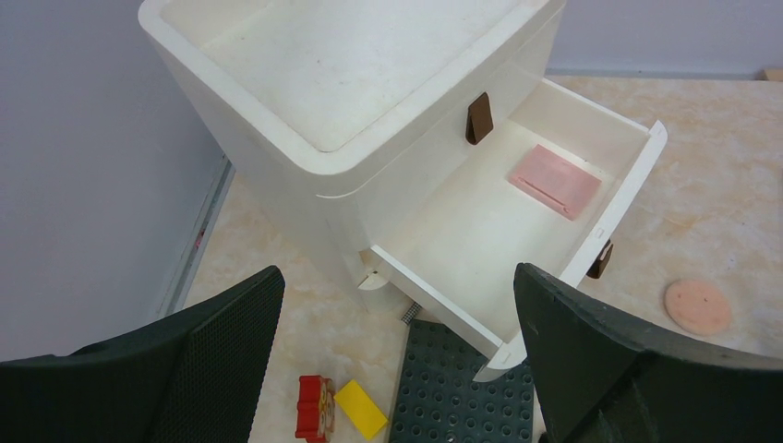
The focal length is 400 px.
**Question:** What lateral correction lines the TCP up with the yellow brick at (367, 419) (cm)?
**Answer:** Left: 2.7 centimetres.

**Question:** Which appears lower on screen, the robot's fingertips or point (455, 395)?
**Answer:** Point (455, 395).

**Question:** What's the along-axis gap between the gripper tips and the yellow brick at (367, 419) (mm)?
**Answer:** 14 millimetres.

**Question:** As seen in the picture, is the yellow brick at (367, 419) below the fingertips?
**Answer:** Yes.

